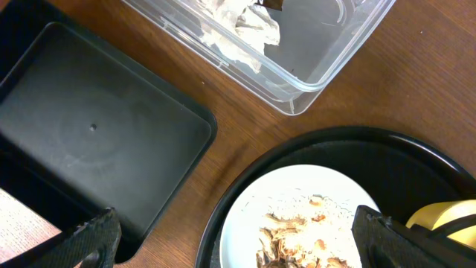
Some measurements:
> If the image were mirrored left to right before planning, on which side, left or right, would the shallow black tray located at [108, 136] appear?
right
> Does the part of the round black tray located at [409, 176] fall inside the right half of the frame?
yes
